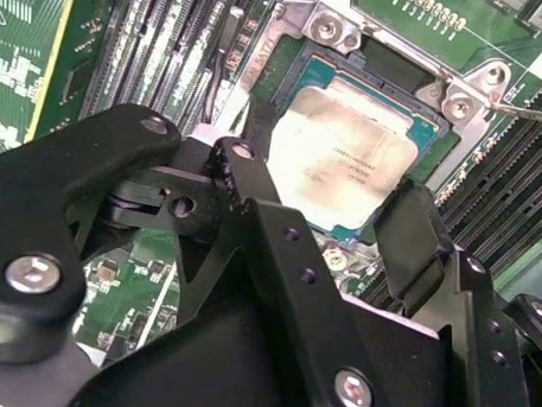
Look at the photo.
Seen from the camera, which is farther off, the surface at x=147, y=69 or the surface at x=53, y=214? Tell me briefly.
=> The surface at x=147, y=69.
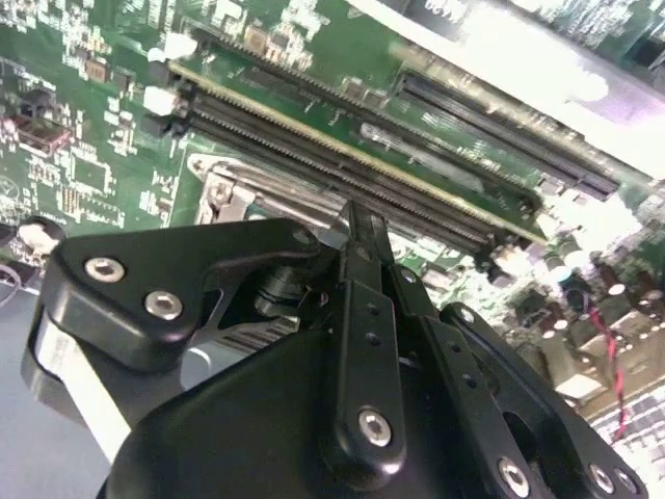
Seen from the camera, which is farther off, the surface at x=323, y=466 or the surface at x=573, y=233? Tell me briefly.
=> The surface at x=573, y=233.
